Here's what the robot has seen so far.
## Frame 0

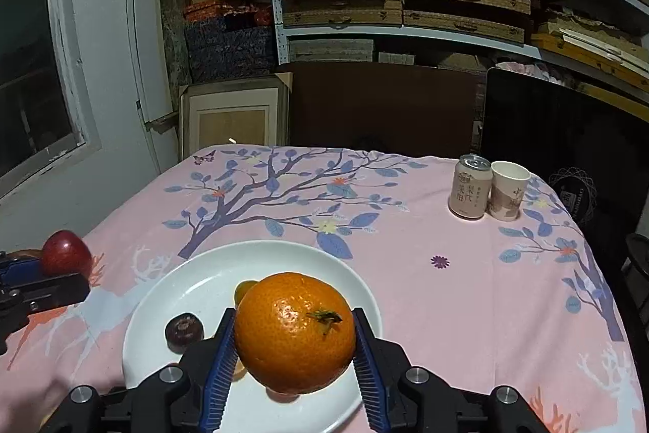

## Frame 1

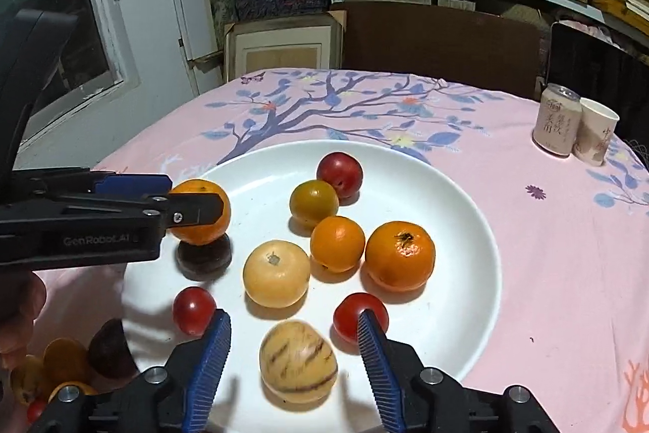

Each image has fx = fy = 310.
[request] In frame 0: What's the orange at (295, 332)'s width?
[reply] 4 centimeters
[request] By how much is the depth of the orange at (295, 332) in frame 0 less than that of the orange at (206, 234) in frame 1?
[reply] 10 centimeters
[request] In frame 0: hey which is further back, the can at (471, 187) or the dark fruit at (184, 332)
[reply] the can
